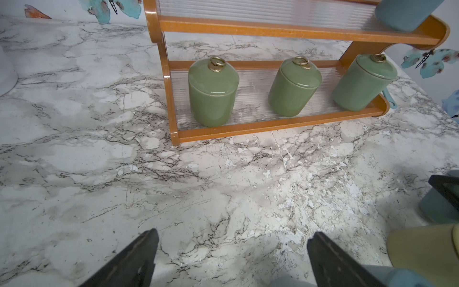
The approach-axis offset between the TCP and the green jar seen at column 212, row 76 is 0.173 m.
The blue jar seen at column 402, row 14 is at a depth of 0.258 m.
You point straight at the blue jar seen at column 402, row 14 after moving 0.274 m to the right and 0.148 m up.
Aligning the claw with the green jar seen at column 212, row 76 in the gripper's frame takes 0.026 m to the left and 0.069 m up.
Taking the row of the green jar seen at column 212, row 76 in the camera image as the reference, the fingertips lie below it.
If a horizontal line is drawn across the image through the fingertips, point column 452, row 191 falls above it.
